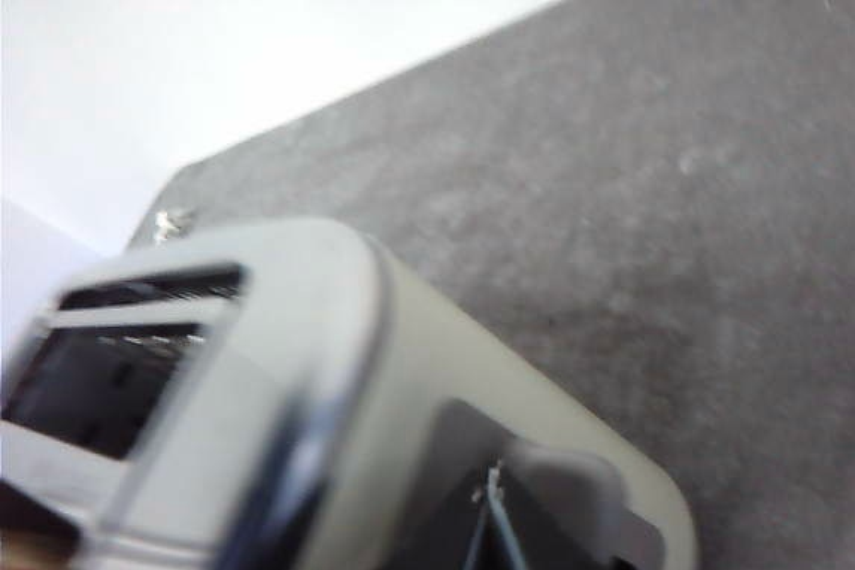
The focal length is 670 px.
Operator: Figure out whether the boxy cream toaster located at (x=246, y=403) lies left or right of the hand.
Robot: left
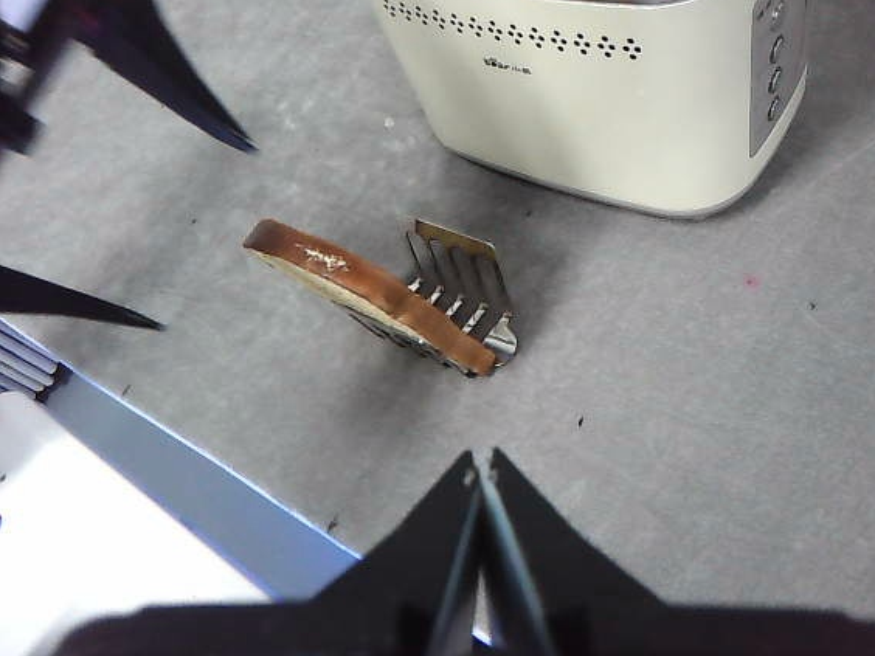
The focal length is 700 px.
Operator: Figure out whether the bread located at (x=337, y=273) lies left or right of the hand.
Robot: left
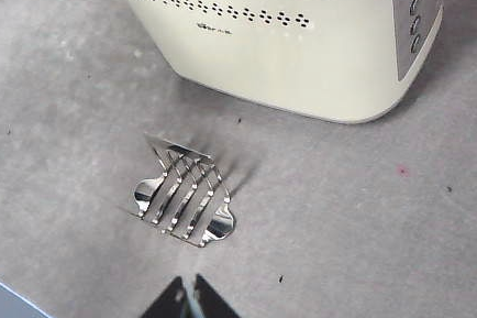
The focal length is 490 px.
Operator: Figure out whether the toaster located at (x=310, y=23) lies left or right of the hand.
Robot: right
